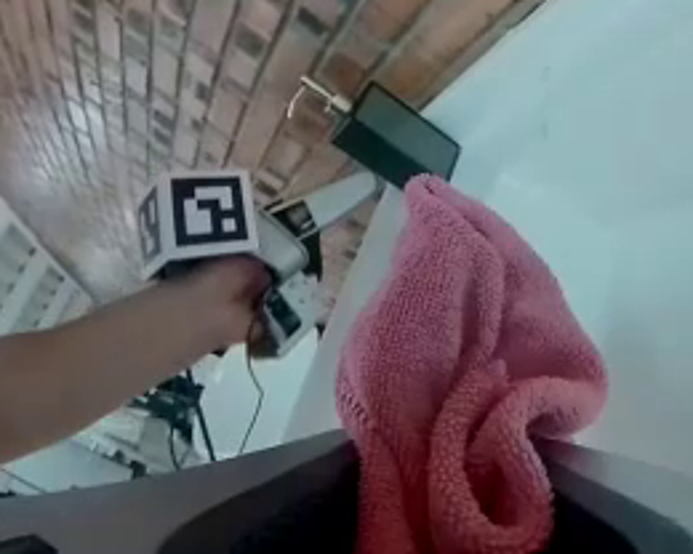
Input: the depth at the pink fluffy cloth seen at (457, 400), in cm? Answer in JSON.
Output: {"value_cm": 9.4}
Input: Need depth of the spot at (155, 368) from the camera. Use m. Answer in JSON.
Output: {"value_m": 0.302}
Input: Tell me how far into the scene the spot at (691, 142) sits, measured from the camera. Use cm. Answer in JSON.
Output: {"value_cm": 16.9}
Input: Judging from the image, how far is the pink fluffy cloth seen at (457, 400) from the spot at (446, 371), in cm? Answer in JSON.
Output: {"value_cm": 0.8}
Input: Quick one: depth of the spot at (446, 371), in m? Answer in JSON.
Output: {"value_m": 0.097}
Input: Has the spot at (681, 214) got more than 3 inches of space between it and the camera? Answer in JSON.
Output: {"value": true}
